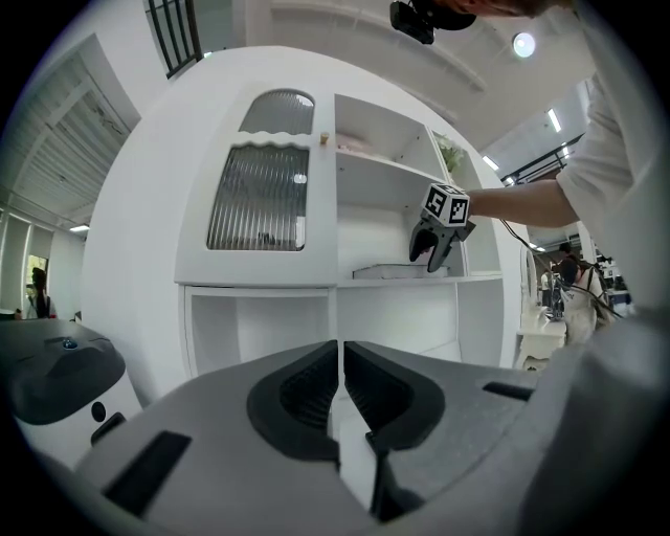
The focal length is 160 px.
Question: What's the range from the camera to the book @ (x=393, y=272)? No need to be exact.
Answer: Approximately 14 in.

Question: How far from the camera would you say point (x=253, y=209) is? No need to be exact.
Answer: Approximately 10 in.

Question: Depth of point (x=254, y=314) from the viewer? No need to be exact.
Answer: Approximately 17 in.

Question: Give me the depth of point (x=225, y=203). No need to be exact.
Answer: Approximately 10 in.

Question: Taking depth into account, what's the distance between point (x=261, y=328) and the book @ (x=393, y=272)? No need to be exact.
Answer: Approximately 16 in.

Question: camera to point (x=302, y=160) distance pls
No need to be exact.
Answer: Approximately 12 in.

